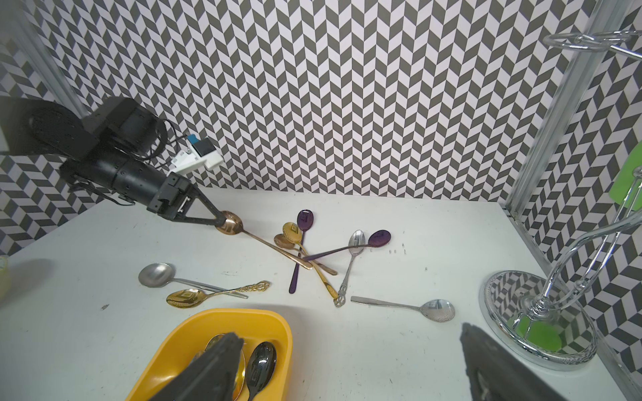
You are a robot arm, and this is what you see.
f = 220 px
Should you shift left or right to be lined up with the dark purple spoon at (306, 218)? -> Should be left.
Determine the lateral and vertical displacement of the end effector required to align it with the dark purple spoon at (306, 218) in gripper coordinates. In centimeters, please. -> It's 7 cm to the left and 16 cm down.
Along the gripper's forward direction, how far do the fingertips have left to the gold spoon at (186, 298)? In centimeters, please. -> About 22 cm.
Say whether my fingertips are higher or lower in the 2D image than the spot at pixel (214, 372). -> The fingertips are higher in the 2D image.
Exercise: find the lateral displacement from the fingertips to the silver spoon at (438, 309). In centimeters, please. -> From here, 17 cm to the right.
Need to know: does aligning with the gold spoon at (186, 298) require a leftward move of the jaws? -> yep
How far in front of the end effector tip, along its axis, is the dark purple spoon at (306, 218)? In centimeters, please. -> Looks like 39 cm.
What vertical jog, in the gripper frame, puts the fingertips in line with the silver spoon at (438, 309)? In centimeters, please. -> The up/down offset of the silver spoon at (438, 309) from the tool axis, in the gripper frame, is 22 cm down.
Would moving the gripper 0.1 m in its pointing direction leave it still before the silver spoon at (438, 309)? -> yep
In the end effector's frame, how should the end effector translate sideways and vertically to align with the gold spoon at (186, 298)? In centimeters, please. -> Aligning the claw with the gold spoon at (186, 298) in the end effector's frame takes 26 cm to the left and 21 cm down.
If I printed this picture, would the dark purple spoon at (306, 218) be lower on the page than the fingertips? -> Nope.
